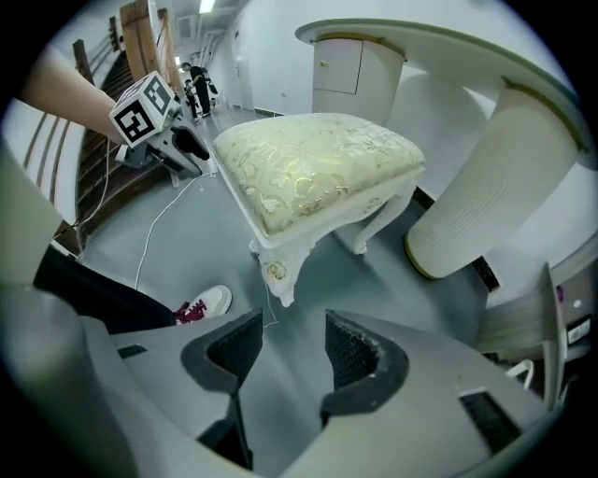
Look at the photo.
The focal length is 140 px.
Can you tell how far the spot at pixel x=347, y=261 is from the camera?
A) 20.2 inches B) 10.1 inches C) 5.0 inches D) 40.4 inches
A) 20.2 inches
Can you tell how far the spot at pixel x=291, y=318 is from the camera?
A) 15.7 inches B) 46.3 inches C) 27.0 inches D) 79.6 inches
A) 15.7 inches
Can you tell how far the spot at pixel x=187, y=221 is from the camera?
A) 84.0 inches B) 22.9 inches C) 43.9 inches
B) 22.9 inches
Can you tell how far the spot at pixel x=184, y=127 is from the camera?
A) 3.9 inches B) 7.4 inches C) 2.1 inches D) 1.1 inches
B) 7.4 inches
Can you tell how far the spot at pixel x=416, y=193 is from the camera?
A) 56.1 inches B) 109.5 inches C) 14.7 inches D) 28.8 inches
D) 28.8 inches
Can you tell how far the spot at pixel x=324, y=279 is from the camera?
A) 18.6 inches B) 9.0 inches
A) 18.6 inches
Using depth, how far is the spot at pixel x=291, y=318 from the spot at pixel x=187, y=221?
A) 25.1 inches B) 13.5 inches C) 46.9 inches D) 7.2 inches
A) 25.1 inches
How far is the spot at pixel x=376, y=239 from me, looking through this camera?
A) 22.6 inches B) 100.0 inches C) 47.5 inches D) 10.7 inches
A) 22.6 inches
